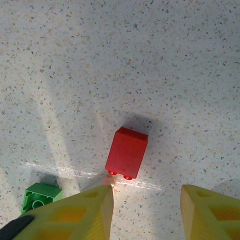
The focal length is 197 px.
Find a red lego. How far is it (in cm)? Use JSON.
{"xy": [126, 152], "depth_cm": 18.3}
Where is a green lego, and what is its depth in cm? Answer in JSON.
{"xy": [40, 195], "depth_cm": 21.0}
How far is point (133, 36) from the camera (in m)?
0.20
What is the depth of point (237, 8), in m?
0.19
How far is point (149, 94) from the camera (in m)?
0.21
